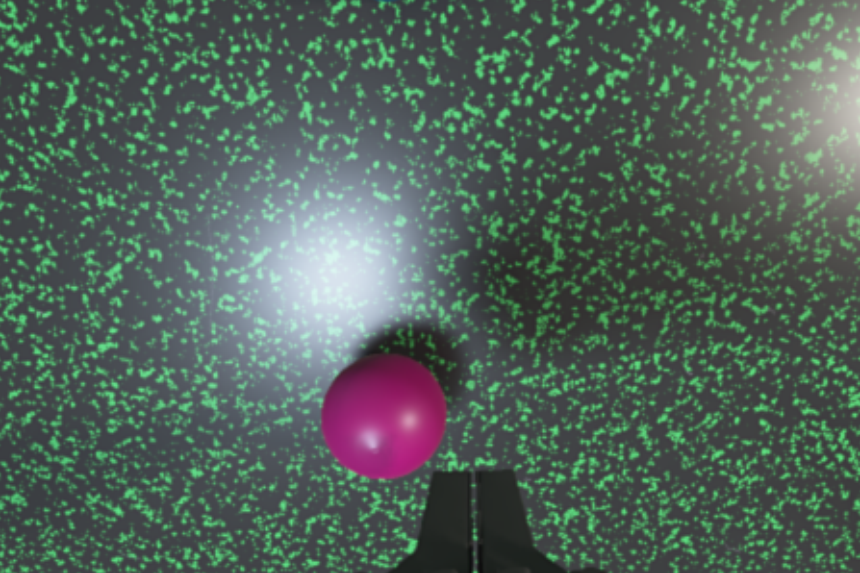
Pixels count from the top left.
What is the depth gap between the gripper fingertips and the ball near [383, 416], along the approach direction only? Roughly is fine. Spell it out.
twenty-nine millimetres
What is the depth gap between the gripper fingertips and point [124, 502], along the approach direction only? Roughly is fine. Spell it out.
sixty-eight millimetres
How should I move — left/right, up/down — so the gripper aims at the ball near [383, 416]? Roughly is fine. Spell it out.
left twenty-seven millimetres, up six millimetres
If the gripper were to line up with point [124, 502], would it shift left or right?
left
